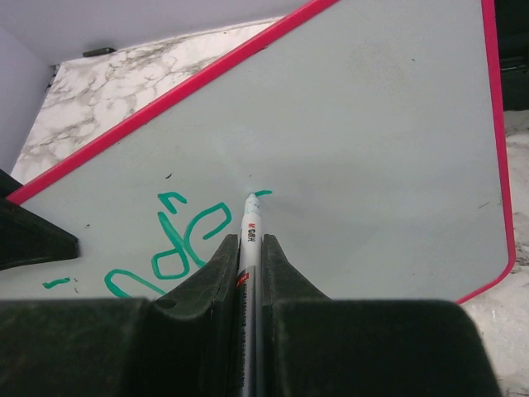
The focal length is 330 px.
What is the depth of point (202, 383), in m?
0.065
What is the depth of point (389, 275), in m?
0.242
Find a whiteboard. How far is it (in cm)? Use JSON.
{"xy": [359, 113], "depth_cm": 17.1}
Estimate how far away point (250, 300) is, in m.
0.104
